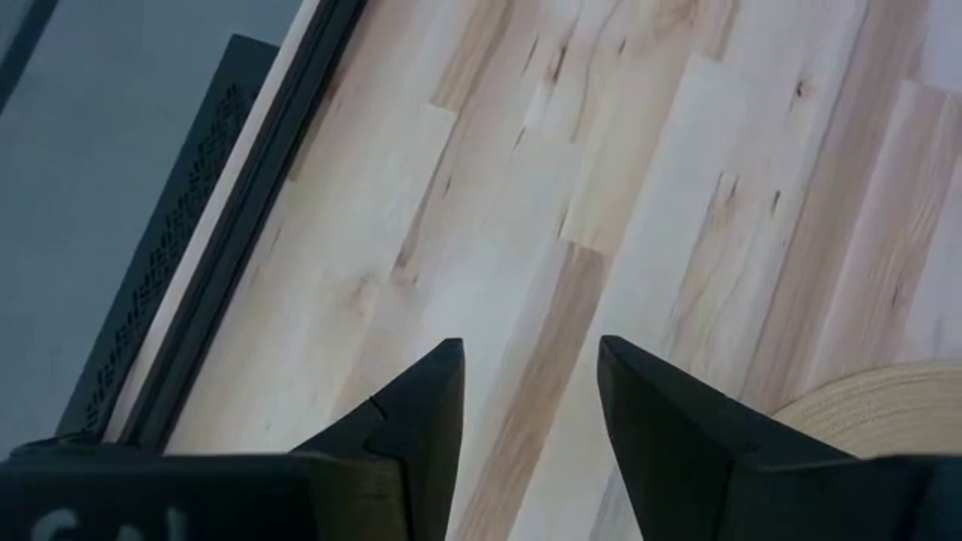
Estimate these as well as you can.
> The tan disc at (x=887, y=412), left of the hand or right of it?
right
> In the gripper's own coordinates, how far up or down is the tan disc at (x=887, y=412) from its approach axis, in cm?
11.8 down
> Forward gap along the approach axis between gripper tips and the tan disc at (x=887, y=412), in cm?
14.4
